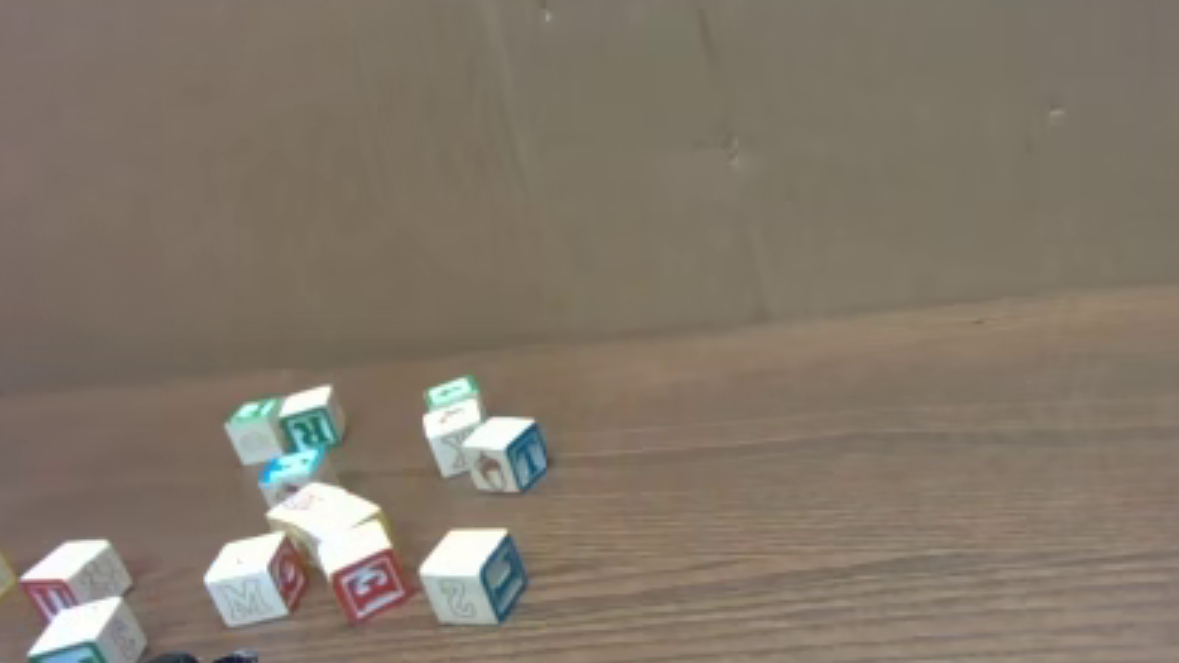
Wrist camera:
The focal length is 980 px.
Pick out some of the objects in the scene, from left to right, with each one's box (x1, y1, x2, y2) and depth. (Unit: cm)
1. white letter block: [21, 540, 132, 621]; 47.8 cm
2. white letter block: [204, 534, 309, 627]; 44.8 cm
3. white letter block: [225, 399, 291, 465]; 61.0 cm
4. white letter block: [258, 447, 333, 507]; 52.7 cm
5. white letter block: [267, 483, 381, 564]; 48.2 cm
6. white letter block: [279, 387, 345, 450]; 60.8 cm
7. white letter block: [318, 519, 411, 624]; 44.0 cm
8. white letter block: [420, 528, 528, 624]; 40.9 cm
9. white letter block: [423, 396, 483, 477]; 53.8 cm
10. white letter block: [462, 417, 549, 492]; 50.8 cm

